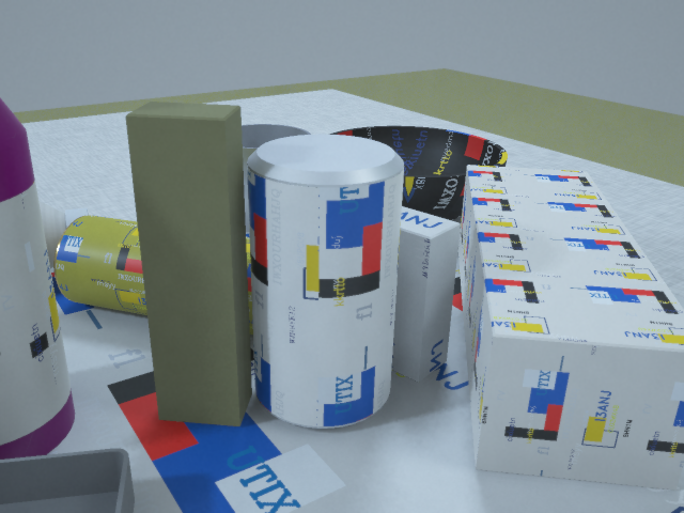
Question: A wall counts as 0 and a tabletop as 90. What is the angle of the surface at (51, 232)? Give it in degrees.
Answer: 21 deg

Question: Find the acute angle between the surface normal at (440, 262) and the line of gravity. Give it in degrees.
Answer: 90 deg

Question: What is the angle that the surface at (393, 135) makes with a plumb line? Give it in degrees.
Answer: 11 deg

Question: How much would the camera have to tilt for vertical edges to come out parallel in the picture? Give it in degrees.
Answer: 24 deg

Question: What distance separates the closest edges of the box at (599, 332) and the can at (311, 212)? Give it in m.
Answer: 0.039m

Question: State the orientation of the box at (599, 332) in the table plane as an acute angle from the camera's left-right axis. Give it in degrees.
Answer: 83 deg

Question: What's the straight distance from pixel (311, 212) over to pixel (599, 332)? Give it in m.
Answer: 0.120m

